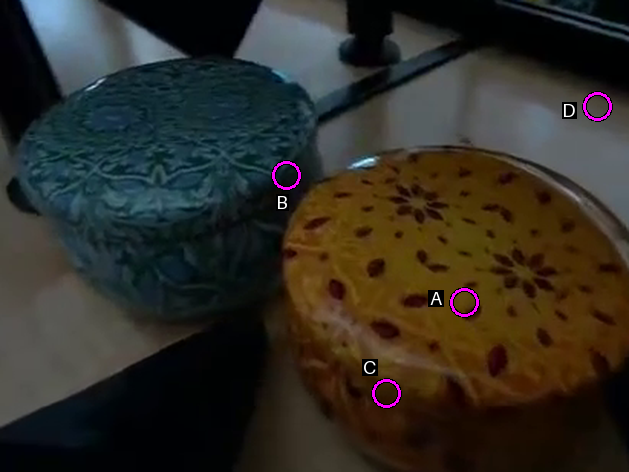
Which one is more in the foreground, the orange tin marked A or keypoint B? The orange tin marked A
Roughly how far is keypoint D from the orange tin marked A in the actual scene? 0.163 m
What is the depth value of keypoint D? 0.192 m
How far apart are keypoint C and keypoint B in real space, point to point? 0.053 m
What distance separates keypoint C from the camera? 0.070 m
